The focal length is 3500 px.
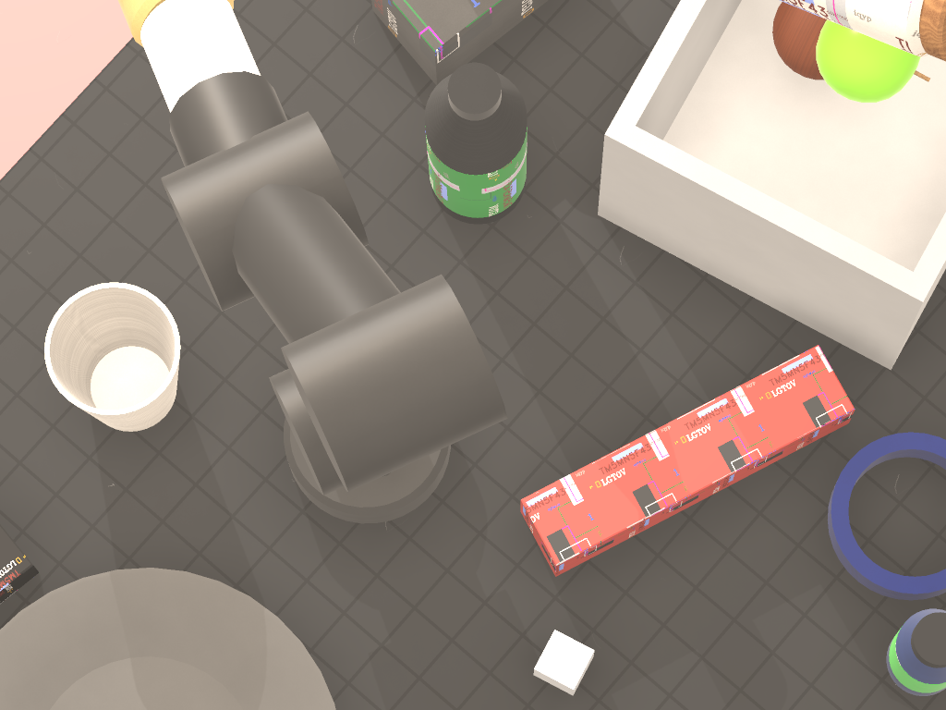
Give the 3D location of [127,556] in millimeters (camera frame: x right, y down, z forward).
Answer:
(-205, 119, 2075)

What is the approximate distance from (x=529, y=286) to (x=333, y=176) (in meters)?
0.40

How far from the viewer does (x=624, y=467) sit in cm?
204.2

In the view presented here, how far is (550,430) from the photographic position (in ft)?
6.85

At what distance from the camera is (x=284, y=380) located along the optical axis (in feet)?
6.44

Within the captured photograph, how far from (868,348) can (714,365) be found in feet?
0.30

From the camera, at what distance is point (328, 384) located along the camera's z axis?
5.189 ft

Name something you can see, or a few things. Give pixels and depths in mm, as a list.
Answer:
- bottle [477,144]: 1980 mm
- cup [115,355]: 2098 mm

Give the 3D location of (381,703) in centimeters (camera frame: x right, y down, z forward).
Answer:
(-5.4, 20.5, 205.3)

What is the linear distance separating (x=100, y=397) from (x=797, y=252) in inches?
17.03

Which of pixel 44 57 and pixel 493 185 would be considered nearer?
pixel 493 185

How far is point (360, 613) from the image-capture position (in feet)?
6.78

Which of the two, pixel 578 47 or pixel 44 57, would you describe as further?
pixel 44 57

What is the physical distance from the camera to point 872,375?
6.870 ft

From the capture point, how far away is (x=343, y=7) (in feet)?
7.05

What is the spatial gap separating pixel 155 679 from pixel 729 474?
1.173 feet

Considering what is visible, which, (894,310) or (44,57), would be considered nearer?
(894,310)

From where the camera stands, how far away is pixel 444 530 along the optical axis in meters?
2.08
